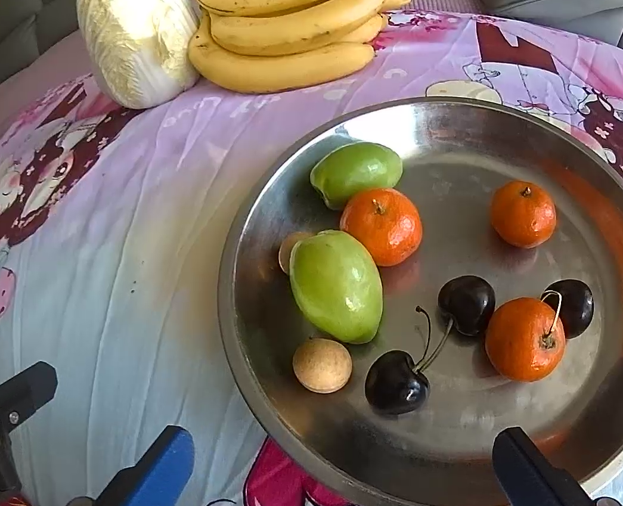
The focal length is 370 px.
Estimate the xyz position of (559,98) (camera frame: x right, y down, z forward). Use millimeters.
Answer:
(207, -147, 246)

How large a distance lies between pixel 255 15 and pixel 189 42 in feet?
0.227

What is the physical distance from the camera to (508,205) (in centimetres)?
16.9

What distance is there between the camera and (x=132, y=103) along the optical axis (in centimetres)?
33.4

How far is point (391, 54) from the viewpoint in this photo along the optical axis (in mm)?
316

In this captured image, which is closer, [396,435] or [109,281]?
[396,435]

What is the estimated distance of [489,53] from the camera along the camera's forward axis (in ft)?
0.973

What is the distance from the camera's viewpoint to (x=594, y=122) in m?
0.221

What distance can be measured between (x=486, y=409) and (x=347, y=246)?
98mm

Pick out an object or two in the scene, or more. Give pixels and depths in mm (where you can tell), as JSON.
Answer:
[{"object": "napa cabbage", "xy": [137, 29]}, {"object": "steel plate", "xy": [237, 319], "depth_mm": 160}]

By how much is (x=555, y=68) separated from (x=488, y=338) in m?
0.312

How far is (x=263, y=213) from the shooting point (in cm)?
19.7

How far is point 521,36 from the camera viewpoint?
0.318 m

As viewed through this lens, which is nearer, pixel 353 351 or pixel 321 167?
pixel 353 351

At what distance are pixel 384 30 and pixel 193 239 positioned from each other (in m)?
0.314

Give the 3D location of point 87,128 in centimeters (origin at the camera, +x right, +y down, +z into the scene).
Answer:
(-27.2, -16.5, 37.1)

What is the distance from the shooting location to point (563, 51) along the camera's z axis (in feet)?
0.964

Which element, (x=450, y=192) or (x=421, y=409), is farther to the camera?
(x=450, y=192)
